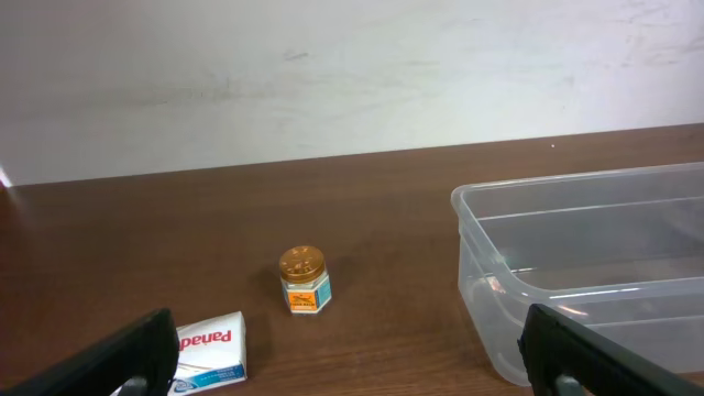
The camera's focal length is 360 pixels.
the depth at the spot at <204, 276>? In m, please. 0.371
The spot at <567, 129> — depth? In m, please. 0.631
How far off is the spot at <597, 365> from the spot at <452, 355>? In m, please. 0.225
